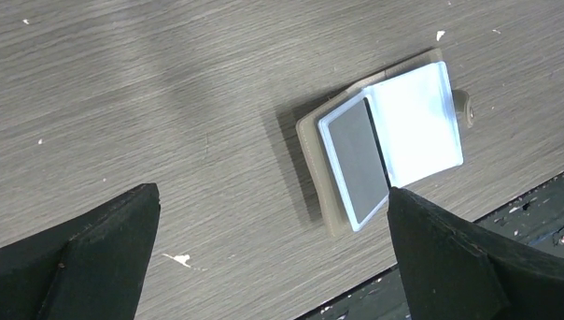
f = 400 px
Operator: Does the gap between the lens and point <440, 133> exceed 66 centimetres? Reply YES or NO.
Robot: NO.
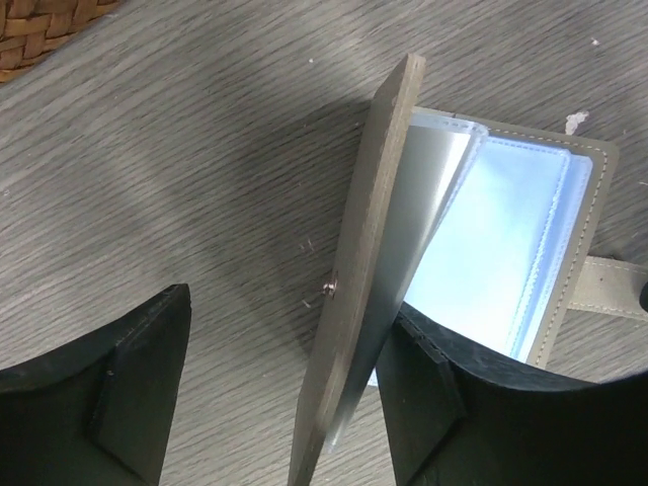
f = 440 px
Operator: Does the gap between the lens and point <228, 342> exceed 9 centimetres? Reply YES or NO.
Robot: YES.
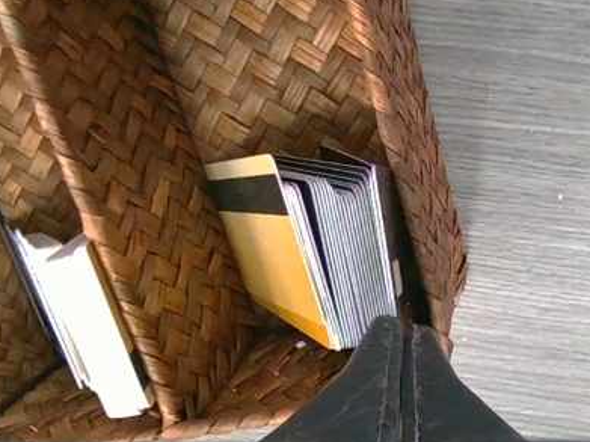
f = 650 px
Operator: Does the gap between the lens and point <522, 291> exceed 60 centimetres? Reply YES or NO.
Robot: NO.
